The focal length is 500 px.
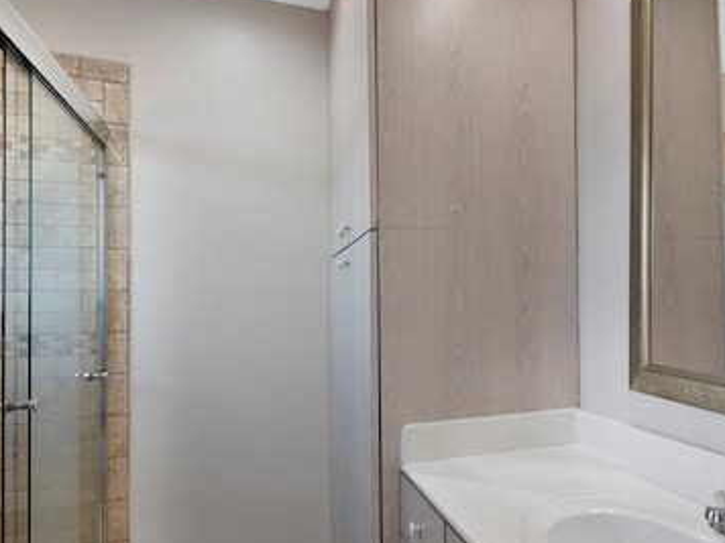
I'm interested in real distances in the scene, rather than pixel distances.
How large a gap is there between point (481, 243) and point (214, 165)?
1.19 meters

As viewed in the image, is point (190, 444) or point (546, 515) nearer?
point (546, 515)

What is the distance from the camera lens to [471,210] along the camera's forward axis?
137 centimetres

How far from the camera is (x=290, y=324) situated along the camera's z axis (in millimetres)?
2085

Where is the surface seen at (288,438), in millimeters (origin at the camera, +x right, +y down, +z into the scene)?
(-287, 685, 2042)

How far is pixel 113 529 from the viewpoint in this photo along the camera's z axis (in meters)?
1.91

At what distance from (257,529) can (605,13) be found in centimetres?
214

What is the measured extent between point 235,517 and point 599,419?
4.77ft

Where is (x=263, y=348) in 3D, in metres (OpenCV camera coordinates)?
(-0.38, 0.32, 2.06)

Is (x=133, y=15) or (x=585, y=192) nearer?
(x=585, y=192)

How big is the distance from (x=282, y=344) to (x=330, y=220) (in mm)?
543

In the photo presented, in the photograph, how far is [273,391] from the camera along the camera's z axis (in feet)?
6.73

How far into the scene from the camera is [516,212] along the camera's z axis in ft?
4.57

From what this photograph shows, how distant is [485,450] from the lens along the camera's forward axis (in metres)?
1.31

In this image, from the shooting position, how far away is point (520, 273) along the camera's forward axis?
1.38m

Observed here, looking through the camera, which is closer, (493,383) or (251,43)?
(493,383)

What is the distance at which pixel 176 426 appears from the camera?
6.46 feet

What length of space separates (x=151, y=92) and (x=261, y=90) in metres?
0.40

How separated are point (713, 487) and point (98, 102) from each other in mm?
2274

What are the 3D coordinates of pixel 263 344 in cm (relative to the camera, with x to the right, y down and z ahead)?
(-38, 30, 206)

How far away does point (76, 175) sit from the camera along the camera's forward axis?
1.85m

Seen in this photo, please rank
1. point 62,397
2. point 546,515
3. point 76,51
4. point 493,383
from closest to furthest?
point 546,515 → point 493,383 → point 62,397 → point 76,51

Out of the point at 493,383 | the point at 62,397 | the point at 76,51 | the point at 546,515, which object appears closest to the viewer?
the point at 546,515
